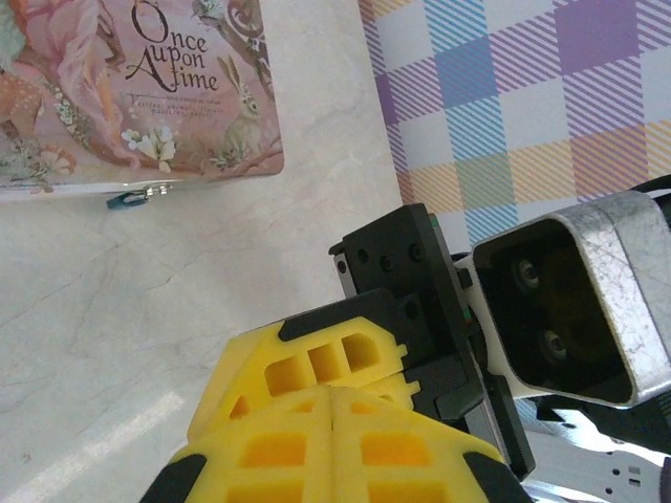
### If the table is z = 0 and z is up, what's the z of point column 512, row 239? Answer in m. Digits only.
0.32

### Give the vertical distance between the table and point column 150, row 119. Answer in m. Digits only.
0.08

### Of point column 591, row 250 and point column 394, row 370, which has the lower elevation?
point column 394, row 370

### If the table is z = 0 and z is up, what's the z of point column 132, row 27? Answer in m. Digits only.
0.08

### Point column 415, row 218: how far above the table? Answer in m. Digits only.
0.28

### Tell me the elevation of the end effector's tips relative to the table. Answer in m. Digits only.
0.29

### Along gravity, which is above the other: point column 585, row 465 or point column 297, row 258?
point column 585, row 465

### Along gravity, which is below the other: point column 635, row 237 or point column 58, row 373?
point column 58, row 373

